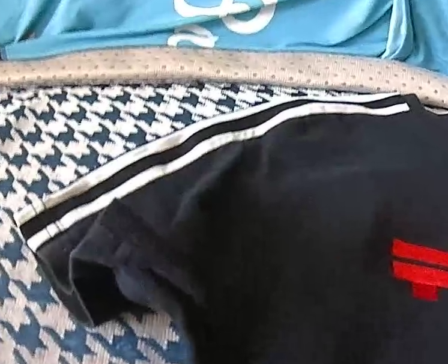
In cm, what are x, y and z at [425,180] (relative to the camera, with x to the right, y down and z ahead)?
(11.1, -0.4, 23.3)

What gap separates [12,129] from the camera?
0.924ft

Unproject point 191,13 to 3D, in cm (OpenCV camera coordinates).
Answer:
(-3.0, -13.2, 33.2)

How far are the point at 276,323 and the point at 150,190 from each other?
0.100m

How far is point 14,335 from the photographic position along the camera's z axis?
0.183 meters

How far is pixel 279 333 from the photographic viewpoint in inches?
6.53

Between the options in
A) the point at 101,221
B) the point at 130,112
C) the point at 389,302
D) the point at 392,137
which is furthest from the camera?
the point at 130,112

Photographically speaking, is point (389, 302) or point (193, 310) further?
point (389, 302)

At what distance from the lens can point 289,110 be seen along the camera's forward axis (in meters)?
0.273

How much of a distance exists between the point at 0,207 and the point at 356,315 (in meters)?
0.202

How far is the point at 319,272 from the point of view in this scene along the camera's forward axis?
0.185m

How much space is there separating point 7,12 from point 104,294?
0.961 feet

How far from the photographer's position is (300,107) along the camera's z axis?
0.276 meters

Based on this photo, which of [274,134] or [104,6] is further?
[104,6]

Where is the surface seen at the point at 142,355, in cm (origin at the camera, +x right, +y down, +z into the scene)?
(-3.7, 7.1, 17.8)

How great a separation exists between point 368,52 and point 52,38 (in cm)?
25.1

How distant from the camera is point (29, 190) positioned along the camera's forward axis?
24.5 cm

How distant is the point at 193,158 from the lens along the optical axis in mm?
246

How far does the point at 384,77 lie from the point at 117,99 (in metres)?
0.192

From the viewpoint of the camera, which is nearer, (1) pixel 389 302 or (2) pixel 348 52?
(1) pixel 389 302

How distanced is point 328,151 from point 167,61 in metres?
0.143

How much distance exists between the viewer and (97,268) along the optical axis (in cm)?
15.7

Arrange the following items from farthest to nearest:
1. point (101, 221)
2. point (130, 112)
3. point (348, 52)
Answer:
point (348, 52), point (130, 112), point (101, 221)
